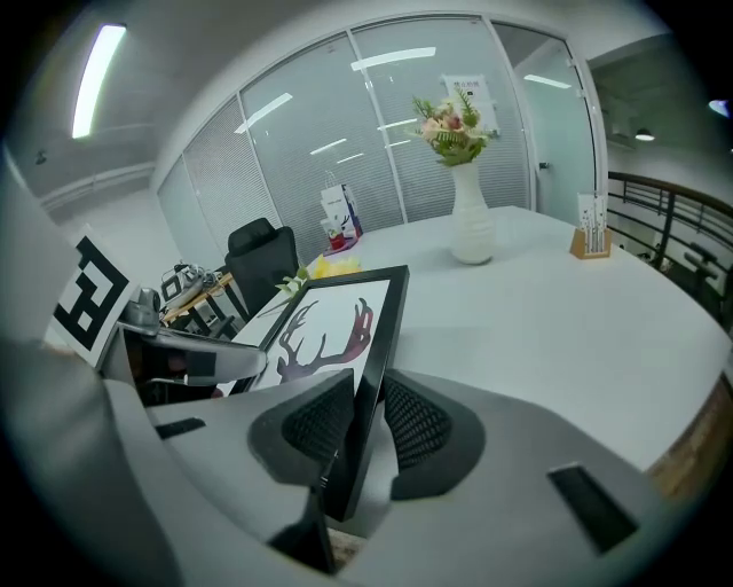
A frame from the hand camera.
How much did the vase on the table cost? I can't tell from the photo.
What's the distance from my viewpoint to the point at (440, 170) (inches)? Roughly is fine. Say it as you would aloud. forty-two inches
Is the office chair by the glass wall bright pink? No, it's black.
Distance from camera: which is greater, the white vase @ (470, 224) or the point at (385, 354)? the white vase @ (470, 224)
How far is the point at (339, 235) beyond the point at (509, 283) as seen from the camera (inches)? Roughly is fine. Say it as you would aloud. nineteen inches
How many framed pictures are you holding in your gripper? You asked about framed pictures, and I'm holding one.
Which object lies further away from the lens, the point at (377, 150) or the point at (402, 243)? the point at (377, 150)
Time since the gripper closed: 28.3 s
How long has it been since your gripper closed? It has been 28.3 seconds since my gripper closed.
